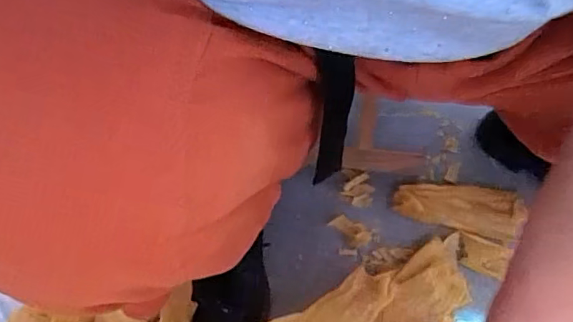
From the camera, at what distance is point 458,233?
0.624 metres

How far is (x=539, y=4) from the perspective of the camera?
21.3 centimetres

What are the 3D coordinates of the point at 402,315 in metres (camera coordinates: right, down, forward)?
(0.129, 0.171, 0.552)

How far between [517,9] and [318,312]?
1.245 ft

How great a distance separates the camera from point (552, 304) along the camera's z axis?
237 mm

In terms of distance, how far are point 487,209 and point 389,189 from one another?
12.5cm

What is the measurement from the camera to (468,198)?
641 millimetres

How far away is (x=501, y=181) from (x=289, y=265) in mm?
303

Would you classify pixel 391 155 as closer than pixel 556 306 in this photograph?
No

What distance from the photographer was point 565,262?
24.3 cm

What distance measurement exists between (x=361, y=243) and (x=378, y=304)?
0.112 metres

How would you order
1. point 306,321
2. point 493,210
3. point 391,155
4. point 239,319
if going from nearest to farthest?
point 306,321, point 239,319, point 493,210, point 391,155

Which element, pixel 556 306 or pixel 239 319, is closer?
pixel 556 306

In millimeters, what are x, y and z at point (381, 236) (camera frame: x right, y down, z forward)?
(122, 97, 636)

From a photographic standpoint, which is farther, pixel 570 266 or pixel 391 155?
pixel 391 155

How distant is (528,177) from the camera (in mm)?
659

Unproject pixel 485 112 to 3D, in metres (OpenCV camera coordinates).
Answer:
(0.282, -0.069, 0.707)

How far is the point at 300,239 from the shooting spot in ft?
2.093

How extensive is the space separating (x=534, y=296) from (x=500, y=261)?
390 millimetres

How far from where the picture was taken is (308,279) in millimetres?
619

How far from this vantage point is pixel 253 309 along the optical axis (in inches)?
23.07

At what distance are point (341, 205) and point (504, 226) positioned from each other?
0.206 m

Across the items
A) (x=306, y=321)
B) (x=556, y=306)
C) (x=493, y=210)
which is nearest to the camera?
(x=556, y=306)
